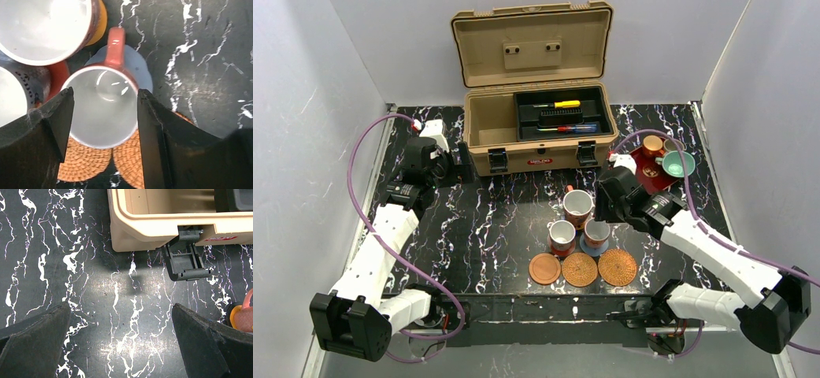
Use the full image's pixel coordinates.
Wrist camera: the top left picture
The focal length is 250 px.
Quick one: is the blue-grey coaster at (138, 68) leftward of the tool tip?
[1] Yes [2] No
2
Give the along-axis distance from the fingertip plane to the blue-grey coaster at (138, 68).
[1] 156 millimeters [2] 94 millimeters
2
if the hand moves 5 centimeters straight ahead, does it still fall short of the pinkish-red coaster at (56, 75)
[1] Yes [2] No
1
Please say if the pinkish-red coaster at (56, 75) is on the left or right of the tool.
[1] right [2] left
2
